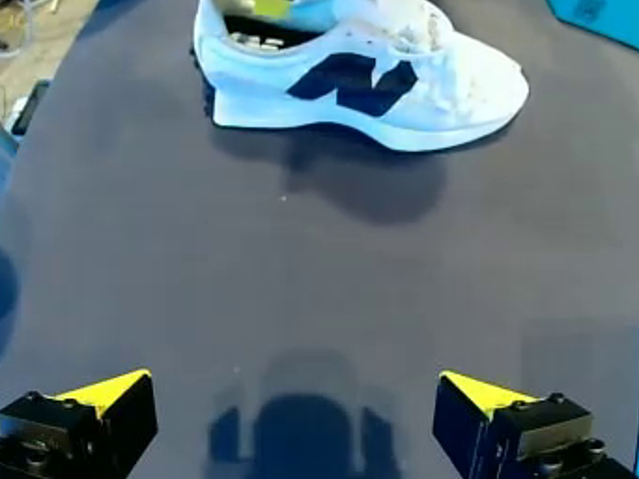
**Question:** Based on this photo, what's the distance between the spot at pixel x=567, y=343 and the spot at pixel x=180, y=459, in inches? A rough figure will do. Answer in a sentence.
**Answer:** The segment joining the spot at pixel x=567, y=343 and the spot at pixel x=180, y=459 has a length of 12 inches.

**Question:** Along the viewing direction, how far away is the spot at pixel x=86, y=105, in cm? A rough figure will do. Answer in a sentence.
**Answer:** The camera sees the spot at pixel x=86, y=105 at a depth of 35 centimeters.

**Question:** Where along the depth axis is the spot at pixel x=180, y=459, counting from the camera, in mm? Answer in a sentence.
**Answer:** The range from the camera to the spot at pixel x=180, y=459 is 242 millimeters.

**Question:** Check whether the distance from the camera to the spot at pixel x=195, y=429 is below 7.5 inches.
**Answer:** no

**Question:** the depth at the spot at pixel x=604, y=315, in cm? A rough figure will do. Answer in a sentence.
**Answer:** Measured from the camera, the spot at pixel x=604, y=315 is 28 centimeters away.

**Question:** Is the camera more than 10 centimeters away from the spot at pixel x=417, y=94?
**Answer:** yes

